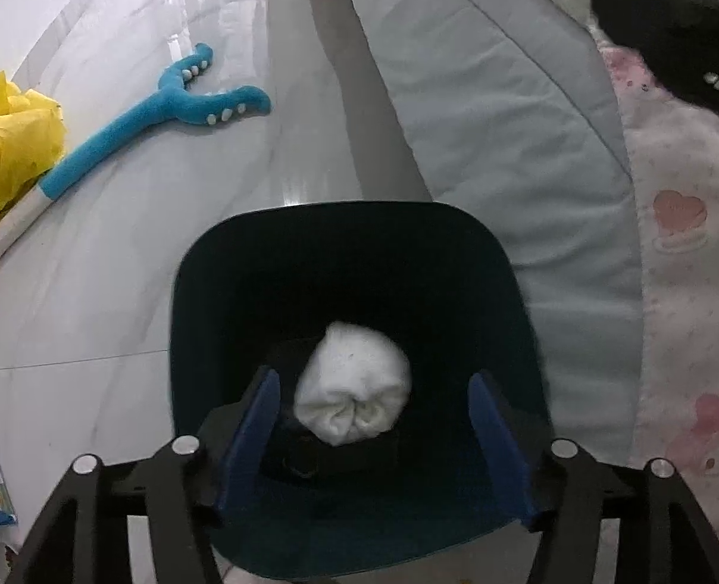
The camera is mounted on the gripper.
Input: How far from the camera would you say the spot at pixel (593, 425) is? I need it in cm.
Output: 17 centimeters
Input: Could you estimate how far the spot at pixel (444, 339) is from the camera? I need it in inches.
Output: 13 inches
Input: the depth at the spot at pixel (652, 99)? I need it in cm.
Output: 13 centimeters
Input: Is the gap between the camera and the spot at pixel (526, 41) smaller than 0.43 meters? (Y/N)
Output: Y
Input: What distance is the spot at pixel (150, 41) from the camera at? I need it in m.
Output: 0.66 meters
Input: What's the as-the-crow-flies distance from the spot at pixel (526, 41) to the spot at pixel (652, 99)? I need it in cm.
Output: 11 centimeters
